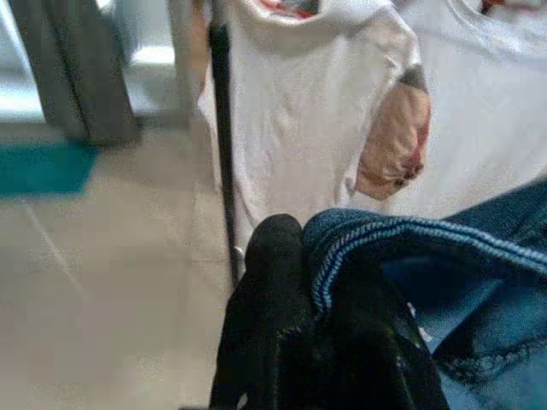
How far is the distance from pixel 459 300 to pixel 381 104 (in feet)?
1.10

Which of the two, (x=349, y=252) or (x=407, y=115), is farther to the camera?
(x=407, y=115)

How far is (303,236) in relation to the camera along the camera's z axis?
0.269 ft

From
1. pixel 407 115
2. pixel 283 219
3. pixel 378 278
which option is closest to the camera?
pixel 378 278

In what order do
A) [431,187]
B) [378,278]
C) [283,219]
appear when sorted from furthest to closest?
[431,187] > [283,219] > [378,278]

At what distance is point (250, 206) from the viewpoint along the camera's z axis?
0.65m

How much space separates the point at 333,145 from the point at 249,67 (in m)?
0.15

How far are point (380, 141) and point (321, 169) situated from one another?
0.12 metres

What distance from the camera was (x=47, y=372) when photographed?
0.83m

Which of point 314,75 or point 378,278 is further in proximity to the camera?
point 314,75

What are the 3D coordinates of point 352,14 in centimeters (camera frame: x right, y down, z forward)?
(7.9, -19.8, 35.5)

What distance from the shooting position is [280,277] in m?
0.07

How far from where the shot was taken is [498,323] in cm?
9.6

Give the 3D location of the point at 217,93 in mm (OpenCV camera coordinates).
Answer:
(-85, -162, 498)

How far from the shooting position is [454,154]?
0.58m

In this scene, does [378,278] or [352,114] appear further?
[352,114]

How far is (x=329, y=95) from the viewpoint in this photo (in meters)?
0.43

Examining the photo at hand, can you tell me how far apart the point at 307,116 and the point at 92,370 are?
80.5 cm

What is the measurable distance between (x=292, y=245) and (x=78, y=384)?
38.51 inches

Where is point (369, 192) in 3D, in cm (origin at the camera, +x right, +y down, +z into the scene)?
(12.3, -1.7, 45.6)

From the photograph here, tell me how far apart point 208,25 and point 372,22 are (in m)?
0.20

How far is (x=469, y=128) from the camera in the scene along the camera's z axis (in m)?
0.54

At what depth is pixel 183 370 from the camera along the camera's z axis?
849mm
